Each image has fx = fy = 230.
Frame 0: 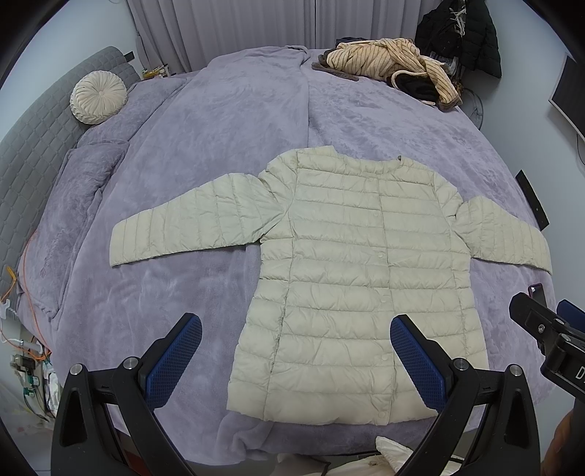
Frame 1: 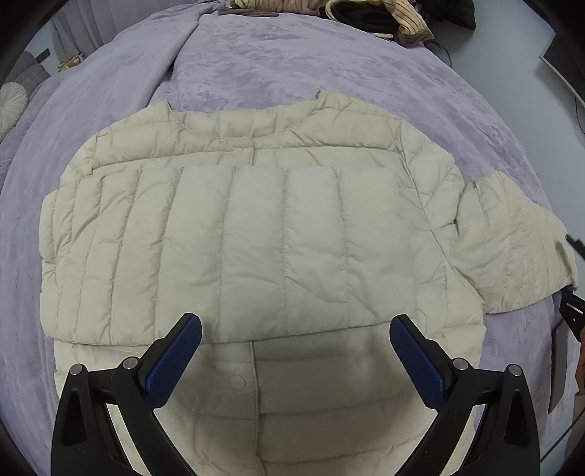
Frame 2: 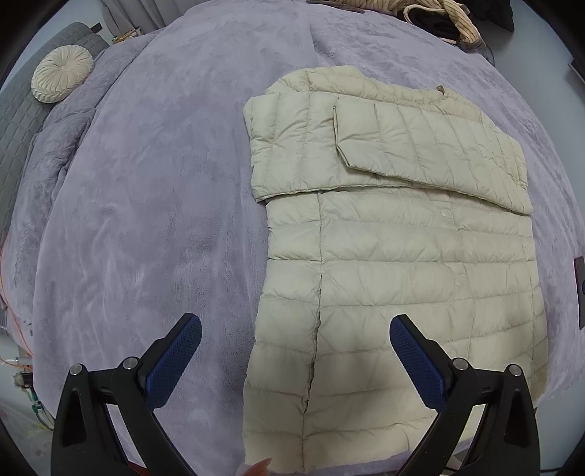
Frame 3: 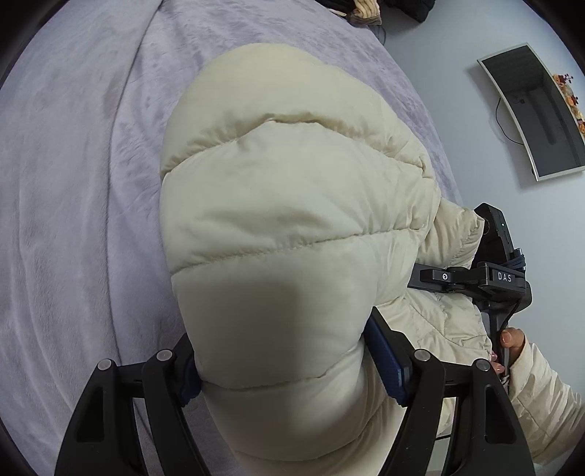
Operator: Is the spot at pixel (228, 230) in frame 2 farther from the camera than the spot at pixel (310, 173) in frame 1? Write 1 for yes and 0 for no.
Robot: 1
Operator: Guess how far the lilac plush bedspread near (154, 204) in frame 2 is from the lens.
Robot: approx. 26.6 centimetres
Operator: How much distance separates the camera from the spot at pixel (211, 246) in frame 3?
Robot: approx. 6.1 centimetres
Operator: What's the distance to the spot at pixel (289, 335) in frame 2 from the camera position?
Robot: approx. 18.0 centimetres
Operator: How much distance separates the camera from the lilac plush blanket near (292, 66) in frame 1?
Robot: approx. 26.7 centimetres
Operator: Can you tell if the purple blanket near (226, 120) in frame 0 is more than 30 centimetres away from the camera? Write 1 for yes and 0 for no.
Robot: 1
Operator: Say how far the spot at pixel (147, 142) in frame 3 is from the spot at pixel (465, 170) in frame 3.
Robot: approx. 137.8 centimetres
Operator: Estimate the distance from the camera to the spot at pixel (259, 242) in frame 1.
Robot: approx. 15.5 centimetres
